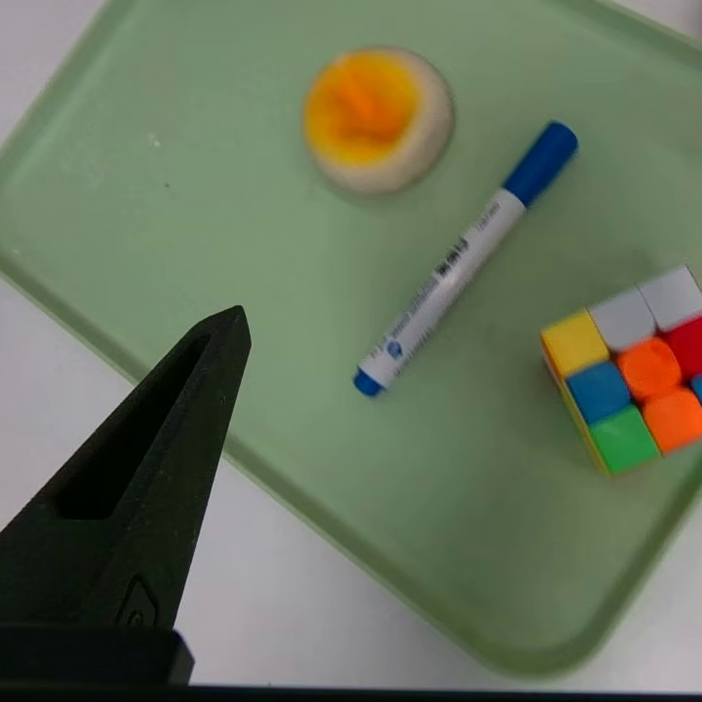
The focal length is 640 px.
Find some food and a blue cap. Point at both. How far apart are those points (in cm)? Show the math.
Food: at (377, 110), depth ≈ 28.2 cm
Blue cap: at (551, 152), depth ≈ 27.5 cm
Gap in the image plane ≈ 7.9 cm
Depth gap = 28.2 - 27.5 = 0.7 cm
Distance = sqrt(gap in the image plane^2 + depth gap^2) = sqrt(7.9^2 + 0.7^2) = 7.9 cm
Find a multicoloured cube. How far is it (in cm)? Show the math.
Location: (638, 354)
Opposite edges: (614, 297), (681, 446)
Size in the image = sqrt((681 - 614)^2 + (446 - 297)^2) = 163 px
Real size ≈ 5.4 cm
Depth = focal length * real size / size in the image = 640 * 5.4 / 163 = 21.2 cm
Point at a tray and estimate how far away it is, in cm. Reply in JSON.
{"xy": [157, 213], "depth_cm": 32.2}
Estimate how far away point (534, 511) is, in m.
0.265
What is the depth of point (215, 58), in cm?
33.1
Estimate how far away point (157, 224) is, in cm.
32.0
